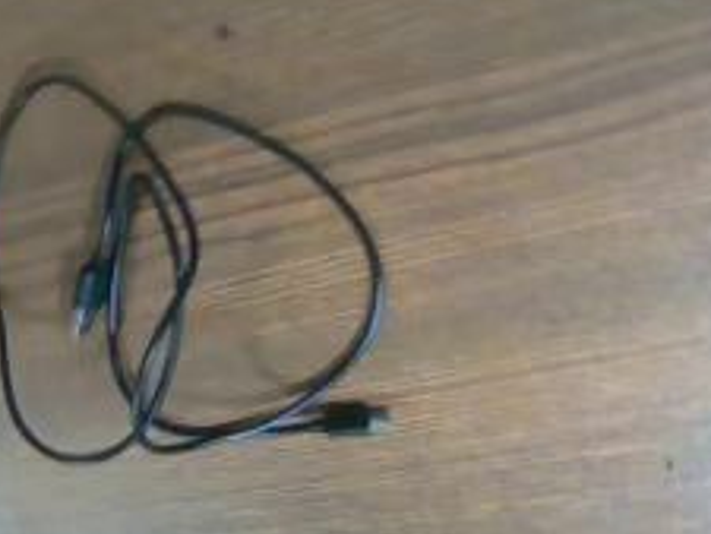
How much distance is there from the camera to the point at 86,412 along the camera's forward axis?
1.296ft

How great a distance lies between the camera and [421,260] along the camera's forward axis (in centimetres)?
36.3

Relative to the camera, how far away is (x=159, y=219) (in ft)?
1.23

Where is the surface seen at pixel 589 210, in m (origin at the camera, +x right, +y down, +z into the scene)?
(0.071, -0.018, 0.351)

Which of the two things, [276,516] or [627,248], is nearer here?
[627,248]

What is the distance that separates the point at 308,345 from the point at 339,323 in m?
0.01

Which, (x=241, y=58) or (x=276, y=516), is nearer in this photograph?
(x=241, y=58)

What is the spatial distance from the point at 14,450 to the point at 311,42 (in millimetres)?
202

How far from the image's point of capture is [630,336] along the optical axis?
357 mm

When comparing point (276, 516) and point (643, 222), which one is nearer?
point (643, 222)

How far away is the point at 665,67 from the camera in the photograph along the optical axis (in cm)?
33.9

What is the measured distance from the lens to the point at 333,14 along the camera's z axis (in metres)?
0.35

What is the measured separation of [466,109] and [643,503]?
0.471 ft

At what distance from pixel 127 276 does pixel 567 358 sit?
0.512 feet

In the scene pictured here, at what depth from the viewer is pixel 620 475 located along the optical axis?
368mm

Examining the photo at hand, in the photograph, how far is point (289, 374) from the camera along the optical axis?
0.38 metres

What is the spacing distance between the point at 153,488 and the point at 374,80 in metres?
0.18

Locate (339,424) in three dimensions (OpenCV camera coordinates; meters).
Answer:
(-0.007, 0.057, 0.376)

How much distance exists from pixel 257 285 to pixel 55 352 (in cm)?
8.8

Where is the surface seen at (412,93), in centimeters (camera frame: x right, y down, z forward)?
(1.7, -5.7, 35.1)

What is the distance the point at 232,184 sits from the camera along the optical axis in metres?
0.37
